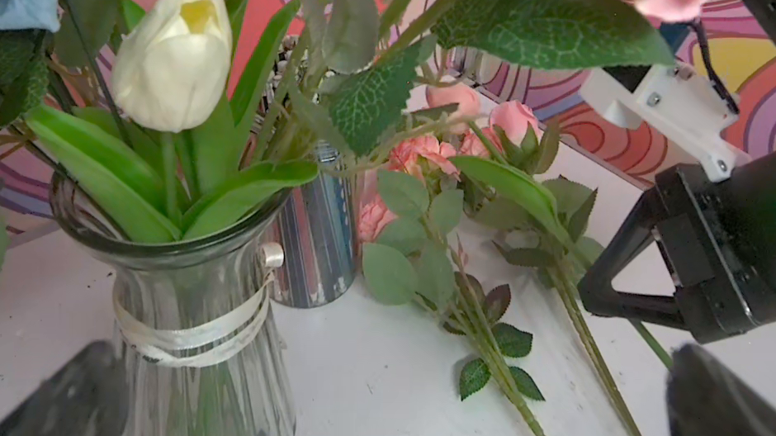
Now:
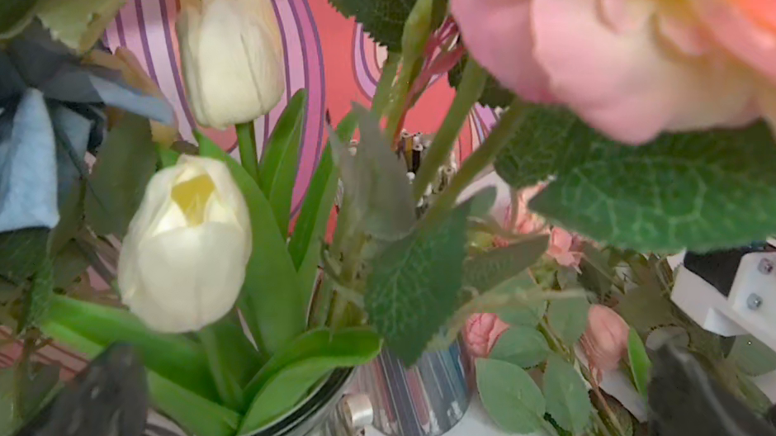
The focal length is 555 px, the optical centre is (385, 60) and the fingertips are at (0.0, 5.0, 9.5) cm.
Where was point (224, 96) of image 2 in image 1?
out of view
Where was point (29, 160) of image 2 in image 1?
out of view
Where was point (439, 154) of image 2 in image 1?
[393, 15]
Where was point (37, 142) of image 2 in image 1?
out of view
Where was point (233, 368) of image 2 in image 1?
[180, 189]
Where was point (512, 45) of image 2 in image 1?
out of view
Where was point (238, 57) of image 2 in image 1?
out of view
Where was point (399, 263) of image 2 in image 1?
[359, 83]
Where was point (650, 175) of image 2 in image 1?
[548, 27]
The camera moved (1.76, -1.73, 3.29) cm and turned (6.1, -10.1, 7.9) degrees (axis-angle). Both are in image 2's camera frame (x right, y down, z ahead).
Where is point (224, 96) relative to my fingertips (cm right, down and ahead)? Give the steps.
Same point in image 1: out of view, so can't triangulate
Depth: about 18.9 cm
Right of the camera = (x - centre x) * depth / focal length = (224 - 385) * 18.9 / 555 = -5.5 cm
Down from the camera = (y - centre y) * depth / focal length = (96 - 60) * 18.9 / 555 = 1.2 cm
Offset = (right, down, depth) - fingertips = (-5.5, 1.2, 18.9) - (0.0, 5.0, 9.5) = (-5.5, -3.8, 9.4) cm
Between the fingers? no
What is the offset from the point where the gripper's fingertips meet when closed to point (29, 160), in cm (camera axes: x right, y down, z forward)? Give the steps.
Same point in image 1: out of view, so can't triangulate
Depth: about 13.7 cm
Right of the camera: about -8.8 cm
Down from the camera: about 2.3 cm
Offset = (right, down, depth) - fingertips = (-8.8, 2.3, 13.7) - (0.0, 5.0, 9.5) = (-8.8, -2.7, 4.2) cm
Between the fingers? no
